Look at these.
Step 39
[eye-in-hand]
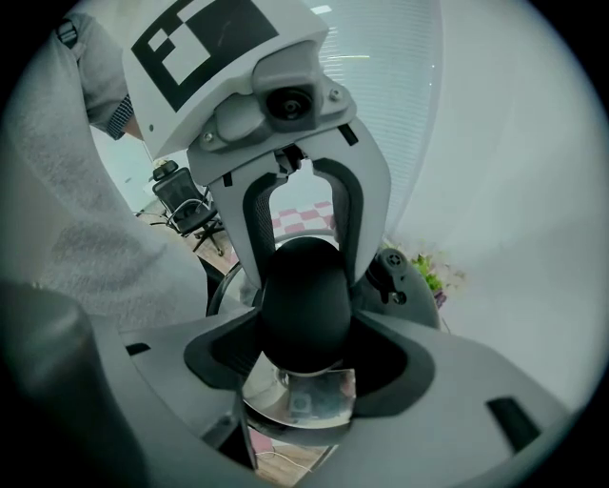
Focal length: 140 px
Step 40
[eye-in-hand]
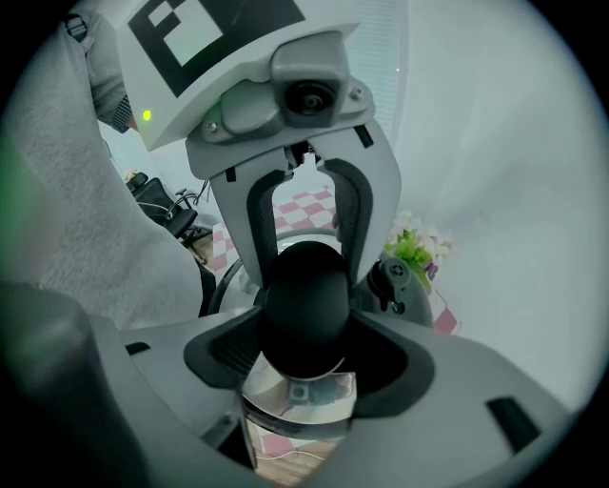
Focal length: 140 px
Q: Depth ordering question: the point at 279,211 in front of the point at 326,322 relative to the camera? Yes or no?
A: no
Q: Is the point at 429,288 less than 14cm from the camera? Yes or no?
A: no
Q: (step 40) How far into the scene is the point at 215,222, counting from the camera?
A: About 145.6cm from the camera.
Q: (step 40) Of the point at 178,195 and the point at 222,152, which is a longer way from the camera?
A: The more distant is the point at 178,195.
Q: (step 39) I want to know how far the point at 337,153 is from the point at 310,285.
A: ~9.1cm
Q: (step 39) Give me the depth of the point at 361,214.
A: Close to 8.4cm.
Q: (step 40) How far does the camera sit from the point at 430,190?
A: About 52.2cm from the camera.
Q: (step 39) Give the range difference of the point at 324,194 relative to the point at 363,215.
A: About 73.0cm further away.
